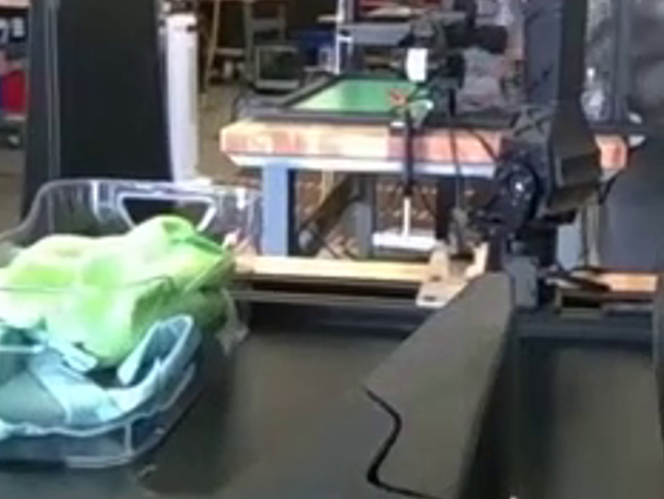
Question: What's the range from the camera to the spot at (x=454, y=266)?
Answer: approximately 0.845 m

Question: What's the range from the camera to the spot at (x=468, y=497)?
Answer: approximately 0.068 m

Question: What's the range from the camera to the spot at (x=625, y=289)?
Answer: approximately 0.777 m

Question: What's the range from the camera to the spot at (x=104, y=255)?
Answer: approximately 0.633 m

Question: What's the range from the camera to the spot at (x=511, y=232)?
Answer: approximately 0.716 m

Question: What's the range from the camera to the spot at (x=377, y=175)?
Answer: approximately 1.847 m

